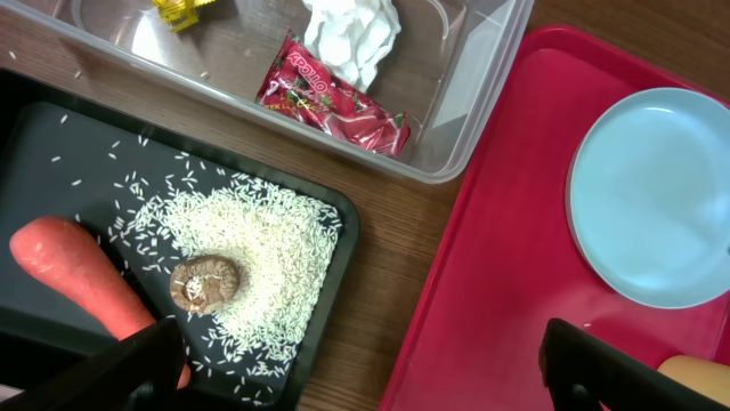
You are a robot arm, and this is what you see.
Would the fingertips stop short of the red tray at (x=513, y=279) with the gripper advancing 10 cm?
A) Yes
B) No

A)

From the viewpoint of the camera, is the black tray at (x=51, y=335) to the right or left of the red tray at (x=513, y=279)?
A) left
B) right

A)

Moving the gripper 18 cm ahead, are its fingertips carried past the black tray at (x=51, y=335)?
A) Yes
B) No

A)

